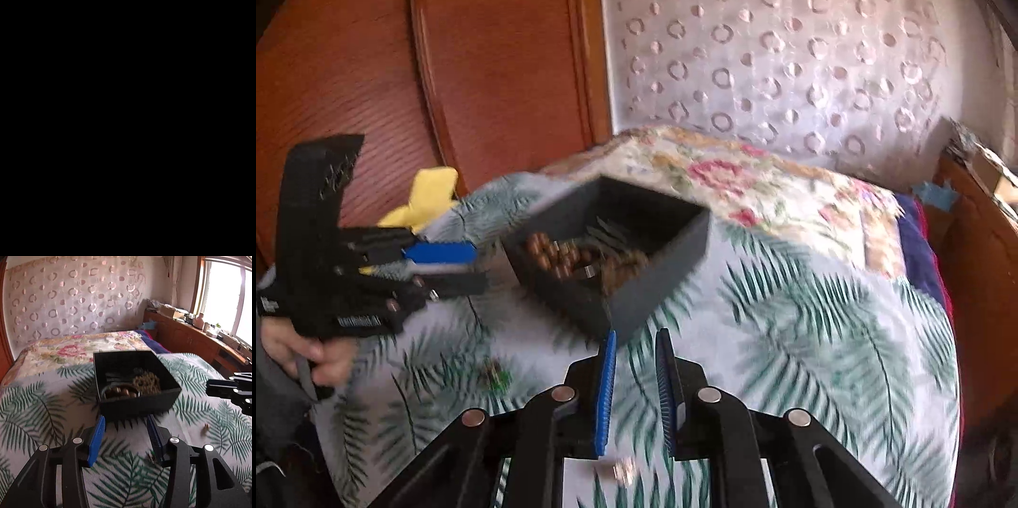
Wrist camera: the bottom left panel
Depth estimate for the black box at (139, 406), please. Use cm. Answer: Around 16.7 centimetres
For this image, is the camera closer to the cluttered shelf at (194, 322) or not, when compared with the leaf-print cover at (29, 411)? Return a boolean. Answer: False
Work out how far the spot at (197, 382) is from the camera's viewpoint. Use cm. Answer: Around 28.5 centimetres
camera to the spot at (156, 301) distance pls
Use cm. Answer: Around 172.3 centimetres
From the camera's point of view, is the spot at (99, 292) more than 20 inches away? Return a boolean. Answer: True
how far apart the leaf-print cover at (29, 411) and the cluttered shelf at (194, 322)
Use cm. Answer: Around 189.7 centimetres
